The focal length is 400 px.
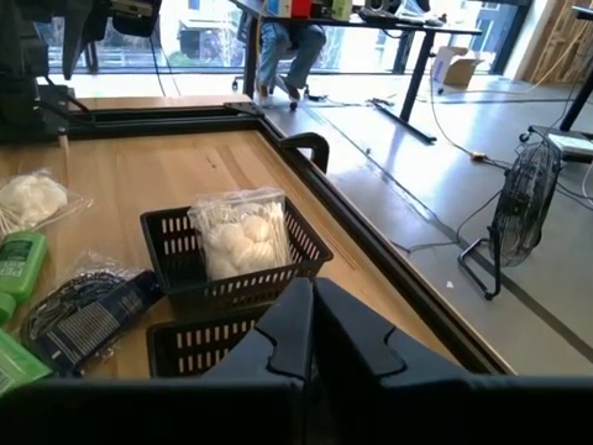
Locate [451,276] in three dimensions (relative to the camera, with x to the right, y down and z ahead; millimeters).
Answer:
(673, 234, 1775)

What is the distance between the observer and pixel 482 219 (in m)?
2.21

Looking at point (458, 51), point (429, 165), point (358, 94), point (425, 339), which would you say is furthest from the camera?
point (458, 51)

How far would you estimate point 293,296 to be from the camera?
92 mm

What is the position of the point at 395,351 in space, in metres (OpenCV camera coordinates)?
(0.016, 0.021, 0.066)

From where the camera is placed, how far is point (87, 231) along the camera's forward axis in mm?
425

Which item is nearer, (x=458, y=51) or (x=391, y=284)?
(x=391, y=284)

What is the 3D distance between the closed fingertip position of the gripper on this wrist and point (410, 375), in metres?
0.05

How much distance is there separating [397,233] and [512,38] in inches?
157.91

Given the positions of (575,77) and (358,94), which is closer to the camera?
(358,94)

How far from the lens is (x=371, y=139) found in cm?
293.2

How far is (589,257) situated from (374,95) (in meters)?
2.22

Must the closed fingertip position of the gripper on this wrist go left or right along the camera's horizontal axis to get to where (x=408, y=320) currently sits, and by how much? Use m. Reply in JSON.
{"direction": "right", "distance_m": 0.102}

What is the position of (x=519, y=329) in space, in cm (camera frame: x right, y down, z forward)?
(85.4, 41.0, 156.8)

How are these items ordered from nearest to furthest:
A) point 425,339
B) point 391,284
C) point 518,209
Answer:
point 425,339, point 391,284, point 518,209

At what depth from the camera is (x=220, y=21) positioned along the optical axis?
3253 mm

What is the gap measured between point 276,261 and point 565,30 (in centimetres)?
565.6

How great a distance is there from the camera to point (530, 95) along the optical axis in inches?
178.65

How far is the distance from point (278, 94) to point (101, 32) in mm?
3204

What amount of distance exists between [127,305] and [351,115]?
3157 mm

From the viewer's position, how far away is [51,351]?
0.943 ft

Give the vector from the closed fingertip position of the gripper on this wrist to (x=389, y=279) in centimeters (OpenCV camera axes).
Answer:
(9.3, 4.2, 32.2)

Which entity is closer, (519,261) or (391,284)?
(391,284)

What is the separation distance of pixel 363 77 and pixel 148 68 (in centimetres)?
202.3

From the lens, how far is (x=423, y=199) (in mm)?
2309

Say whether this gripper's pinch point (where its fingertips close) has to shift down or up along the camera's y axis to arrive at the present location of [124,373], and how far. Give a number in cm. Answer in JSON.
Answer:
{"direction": "down", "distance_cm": 9.7}

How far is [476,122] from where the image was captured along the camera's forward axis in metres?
3.53
